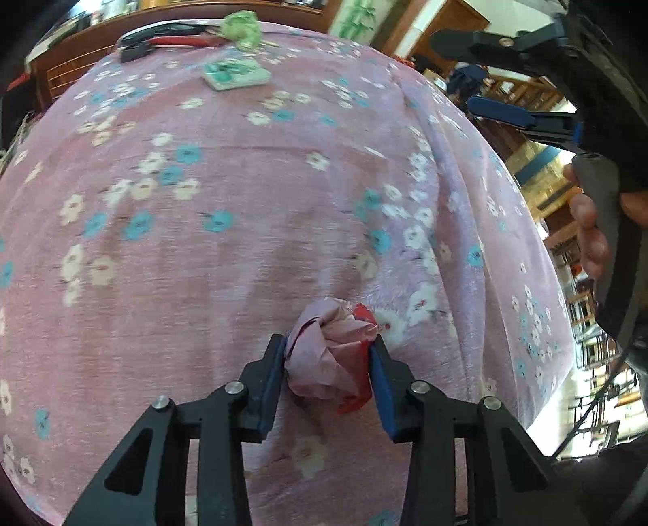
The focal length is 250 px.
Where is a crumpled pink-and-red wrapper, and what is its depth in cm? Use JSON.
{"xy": [330, 359], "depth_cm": 10.0}
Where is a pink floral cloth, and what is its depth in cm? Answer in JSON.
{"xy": [227, 259], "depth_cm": 14.3}
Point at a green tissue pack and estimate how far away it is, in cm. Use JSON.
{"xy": [236, 73], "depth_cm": 20.5}
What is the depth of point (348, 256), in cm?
17.3
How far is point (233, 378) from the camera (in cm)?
11.9
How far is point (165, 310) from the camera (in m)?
0.12
